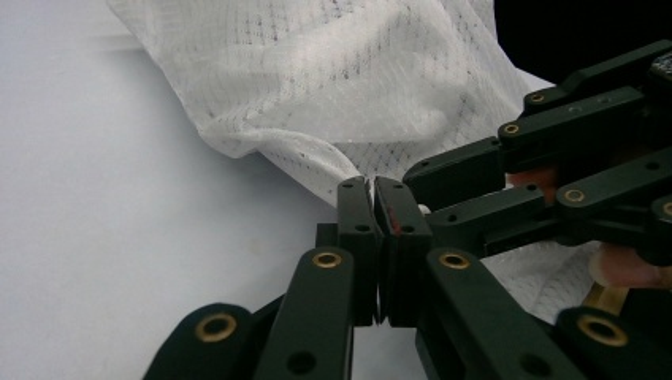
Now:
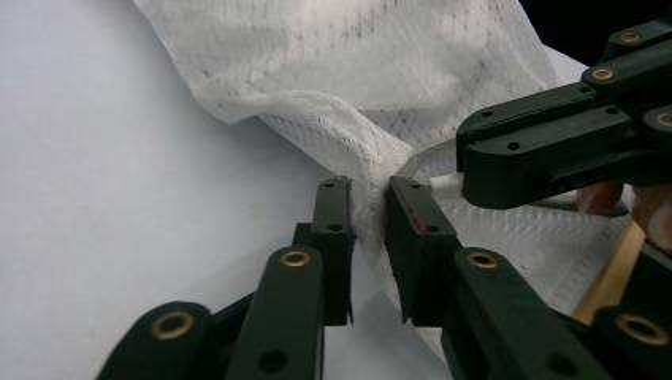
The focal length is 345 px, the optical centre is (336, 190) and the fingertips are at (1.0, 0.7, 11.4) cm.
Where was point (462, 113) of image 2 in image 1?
[447, 144]
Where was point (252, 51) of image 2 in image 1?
[250, 94]
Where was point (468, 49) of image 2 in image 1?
[450, 87]
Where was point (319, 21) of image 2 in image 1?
[309, 66]
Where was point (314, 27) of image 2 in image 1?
[304, 71]
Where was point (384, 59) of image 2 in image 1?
[370, 97]
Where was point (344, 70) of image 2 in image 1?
[333, 107]
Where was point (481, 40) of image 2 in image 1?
[461, 79]
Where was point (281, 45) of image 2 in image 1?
[275, 87]
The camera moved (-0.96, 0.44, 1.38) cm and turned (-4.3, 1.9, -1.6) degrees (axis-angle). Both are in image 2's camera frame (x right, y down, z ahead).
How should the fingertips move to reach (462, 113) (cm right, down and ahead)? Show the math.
In image 1: (447, 144)
Lens distortion: small
Without the rotation = (447, 144) rotated by (4.3, -1.9, 1.6) degrees = (437, 121)
Disparity in x = 437 − 462 = -25 px
Pixels from centre = 437 − 336 = 101 px
Depth = (focal length × move right − pixels from centre × move ahead) / disparity = (345 × (-0.96) − 101 × 1.38) / (-25) = (-331.2 − 139.38) / (-25) = -470.58 / (-25) = 18.8 cm
Right of the camera = (x − centre x) × depth / focal length = (462 − 336) × 18.8 / 345 = 6.9 cm
Down from the camera = (y − centre y) × depth / focal length = (113 − 190) × 18.8 / 345 = -4.2 cm
Offset = (right, down, depth) − fingertips = (6.9, -4.2, 18.8) − (1.0, 0.7, 11.4) = (5.9, -4.9, 7.4) cm
Is that point where the fingertips would close? no
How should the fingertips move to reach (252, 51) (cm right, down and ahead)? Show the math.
In image 1: (250, 94)
Lens distortion: small
Without the rotation = (250, 94) rotated by (4.3, -1.9, 1.6) degrees = (239, 62)
Disparity in x = 239 − 252 = -13 px
Pixels from centre = 239 − 336 = -97 px
Depth = (focal length × move right − pixels from centre × move ahead) / disparity = (345 × (-0.96) − (-97) × 1.38) / (-13) = (-331.2 − (-133.86)) / (-13) = -197.34 / (-13) = 15.2 cm
Right of the camera = (x − centre x) × depth / focal length = (252 − 336) × 15.2 / 345 = -3.7 cm
Down from the camera = (y − centre y) × depth / focal length = (51 − 190) × 15.2 / 345 = -6.1 cm
Offset = (right, down, depth) − fingertips = (-3.7, -6.1, 15.2) − (1.0, 0.7, 11.4) = (-4.7, -6.8, 3.8) cm
Is that point where the fingertips would close? no
